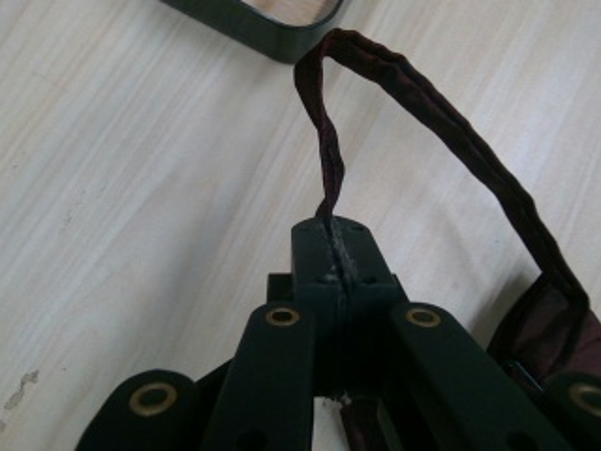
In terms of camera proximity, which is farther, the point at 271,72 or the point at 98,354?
the point at 271,72

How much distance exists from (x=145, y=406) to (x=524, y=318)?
0.174 m

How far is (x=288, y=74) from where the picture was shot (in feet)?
0.626

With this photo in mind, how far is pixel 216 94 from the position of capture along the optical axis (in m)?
0.186

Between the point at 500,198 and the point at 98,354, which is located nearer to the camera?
the point at 98,354

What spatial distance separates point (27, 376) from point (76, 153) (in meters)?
0.097

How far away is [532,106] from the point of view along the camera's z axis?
201mm

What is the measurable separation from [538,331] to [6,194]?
0.240 meters

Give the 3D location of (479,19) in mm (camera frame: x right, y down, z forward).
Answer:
(89, -103, 204)

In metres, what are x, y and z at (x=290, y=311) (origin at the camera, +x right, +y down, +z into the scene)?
(-0.002, 0.016, 0.076)

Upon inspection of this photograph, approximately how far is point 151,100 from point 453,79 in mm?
144

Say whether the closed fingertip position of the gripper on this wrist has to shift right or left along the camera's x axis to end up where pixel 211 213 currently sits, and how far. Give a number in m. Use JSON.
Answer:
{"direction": "left", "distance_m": 0.047}

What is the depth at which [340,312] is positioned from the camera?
0.083 metres

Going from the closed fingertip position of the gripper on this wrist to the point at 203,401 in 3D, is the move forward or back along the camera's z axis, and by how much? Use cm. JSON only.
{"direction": "back", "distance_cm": 5.3}

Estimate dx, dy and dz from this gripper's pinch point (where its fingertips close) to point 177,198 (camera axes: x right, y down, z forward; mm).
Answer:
(-61, -20, 66)

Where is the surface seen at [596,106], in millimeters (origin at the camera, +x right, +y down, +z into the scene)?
(147, -59, 205)

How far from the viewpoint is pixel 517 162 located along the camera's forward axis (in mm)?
197

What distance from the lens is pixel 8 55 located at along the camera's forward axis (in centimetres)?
17.9

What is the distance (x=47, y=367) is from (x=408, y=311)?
0.525 feet

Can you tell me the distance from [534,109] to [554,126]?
0.013 m

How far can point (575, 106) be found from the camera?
20.4 cm

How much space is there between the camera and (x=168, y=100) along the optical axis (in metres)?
0.184

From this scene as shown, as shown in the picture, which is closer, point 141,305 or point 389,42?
point 141,305

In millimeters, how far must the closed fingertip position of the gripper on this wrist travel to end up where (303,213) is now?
72

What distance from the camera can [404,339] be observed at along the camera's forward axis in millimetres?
69
